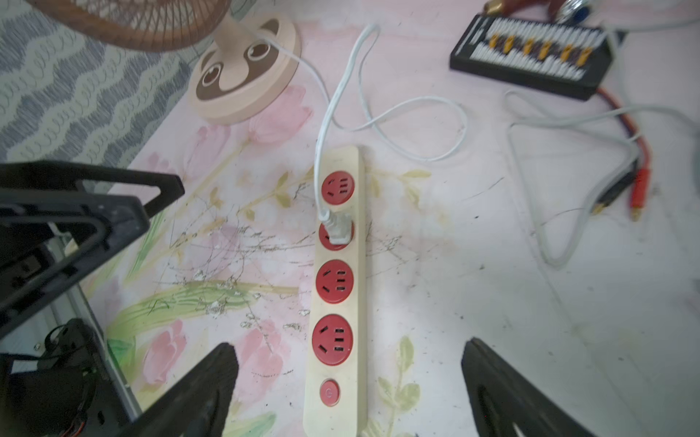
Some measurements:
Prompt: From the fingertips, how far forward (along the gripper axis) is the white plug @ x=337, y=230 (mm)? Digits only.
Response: 125

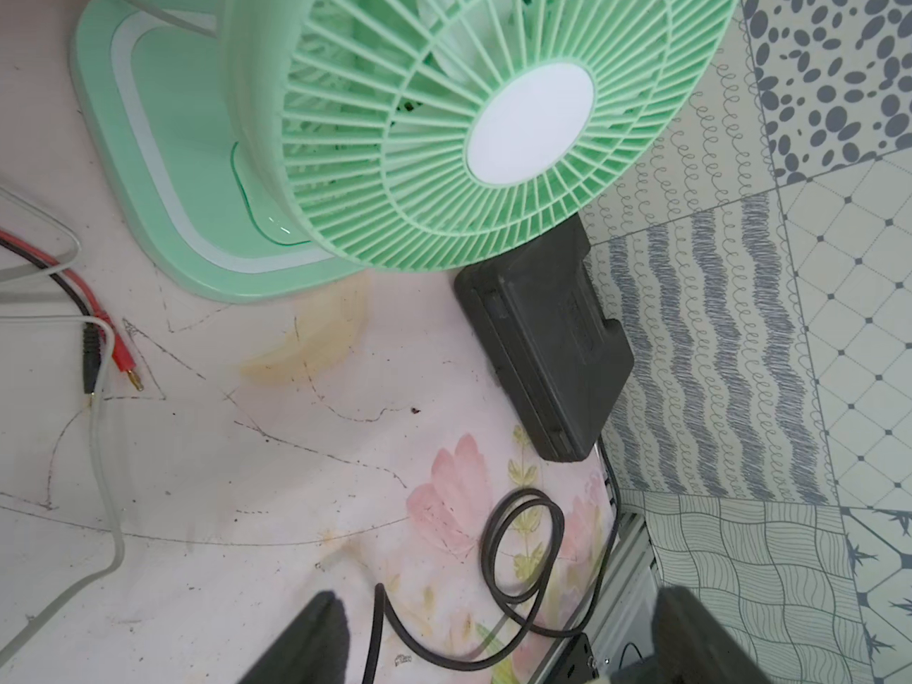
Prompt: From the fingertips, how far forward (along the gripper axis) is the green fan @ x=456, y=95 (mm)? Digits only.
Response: 129

